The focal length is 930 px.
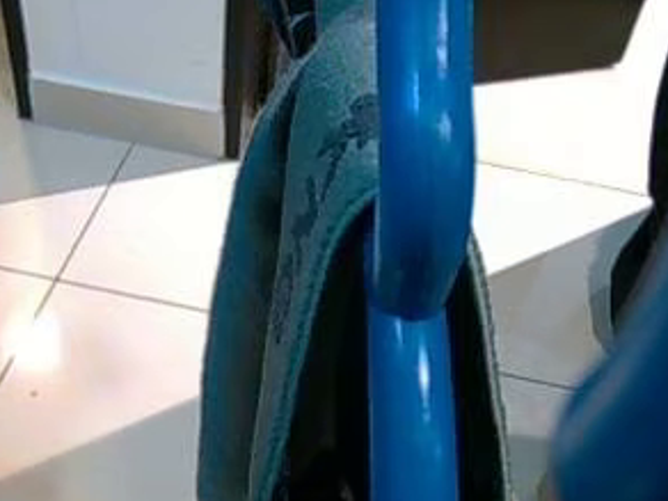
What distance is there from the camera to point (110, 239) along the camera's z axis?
1.297m

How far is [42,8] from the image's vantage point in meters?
1.325

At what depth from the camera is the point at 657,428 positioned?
8.5 centimetres

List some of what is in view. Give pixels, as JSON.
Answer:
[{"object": "blue plastic hanger", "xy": [417, 385]}]

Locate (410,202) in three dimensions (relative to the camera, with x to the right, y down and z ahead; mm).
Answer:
(6, -3, 70)

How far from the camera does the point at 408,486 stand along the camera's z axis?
0.070 meters

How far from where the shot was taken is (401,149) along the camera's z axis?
69 mm

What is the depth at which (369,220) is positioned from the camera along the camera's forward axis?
0.082m

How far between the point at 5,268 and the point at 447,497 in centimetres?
124.1

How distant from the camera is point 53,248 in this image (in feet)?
4.160

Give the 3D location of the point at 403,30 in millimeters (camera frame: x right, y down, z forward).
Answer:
(5, -16, 70)

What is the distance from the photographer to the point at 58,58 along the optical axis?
137.5 cm
